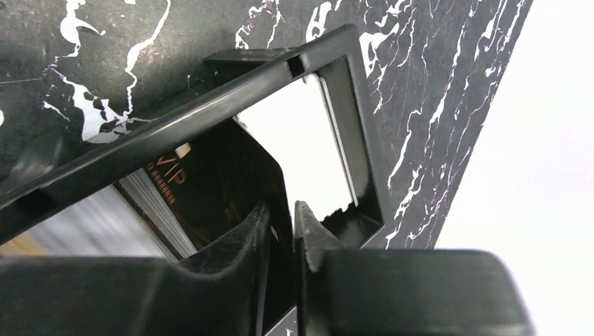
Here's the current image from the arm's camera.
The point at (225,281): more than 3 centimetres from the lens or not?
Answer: Yes
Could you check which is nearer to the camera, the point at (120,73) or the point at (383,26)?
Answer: The point at (120,73)
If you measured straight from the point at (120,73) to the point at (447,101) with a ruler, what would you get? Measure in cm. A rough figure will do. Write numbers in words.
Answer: Thirty centimetres
